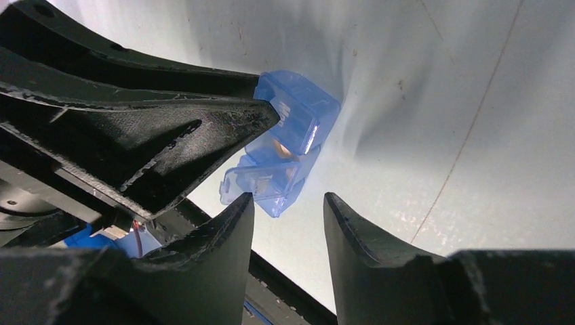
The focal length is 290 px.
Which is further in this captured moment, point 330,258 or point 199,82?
point 199,82

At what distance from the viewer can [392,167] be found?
0.459ft

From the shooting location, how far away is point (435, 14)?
0.336 ft

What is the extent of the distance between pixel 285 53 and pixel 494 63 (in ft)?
0.306

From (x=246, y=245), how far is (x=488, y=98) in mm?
108

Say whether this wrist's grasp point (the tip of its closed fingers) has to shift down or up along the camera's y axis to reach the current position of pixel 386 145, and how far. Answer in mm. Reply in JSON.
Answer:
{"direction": "up", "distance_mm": 25}

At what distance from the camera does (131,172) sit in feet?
0.443

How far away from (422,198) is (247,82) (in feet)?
0.345

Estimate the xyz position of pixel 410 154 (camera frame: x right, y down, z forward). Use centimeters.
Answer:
(5.4, -0.4, 13.1)

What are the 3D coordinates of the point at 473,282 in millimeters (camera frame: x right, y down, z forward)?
(22, 14, 34)

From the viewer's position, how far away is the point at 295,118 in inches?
5.53

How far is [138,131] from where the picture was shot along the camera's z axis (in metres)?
0.127

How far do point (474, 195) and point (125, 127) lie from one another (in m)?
0.150

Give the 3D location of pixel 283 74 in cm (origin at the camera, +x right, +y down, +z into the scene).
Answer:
(-0.3, -4.6, 14.8)

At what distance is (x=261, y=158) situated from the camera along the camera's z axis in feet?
0.569

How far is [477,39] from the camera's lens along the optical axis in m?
0.098

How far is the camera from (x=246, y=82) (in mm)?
155

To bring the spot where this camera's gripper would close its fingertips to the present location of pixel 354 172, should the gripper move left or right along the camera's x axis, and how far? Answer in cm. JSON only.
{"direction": "right", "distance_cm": 3.5}

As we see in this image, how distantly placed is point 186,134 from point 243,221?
0.049 meters

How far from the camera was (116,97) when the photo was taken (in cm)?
11.5

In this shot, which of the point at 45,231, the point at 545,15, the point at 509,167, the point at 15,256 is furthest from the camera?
the point at 45,231

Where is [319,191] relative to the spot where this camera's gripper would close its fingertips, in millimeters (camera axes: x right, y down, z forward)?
(18, 0, 31)

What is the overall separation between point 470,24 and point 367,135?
0.060 metres

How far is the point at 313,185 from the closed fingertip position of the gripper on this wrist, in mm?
35

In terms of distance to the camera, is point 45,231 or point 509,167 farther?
point 45,231

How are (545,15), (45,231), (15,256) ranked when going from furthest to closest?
1. (45,231)
2. (545,15)
3. (15,256)

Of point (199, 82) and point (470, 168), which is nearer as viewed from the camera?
point (470, 168)
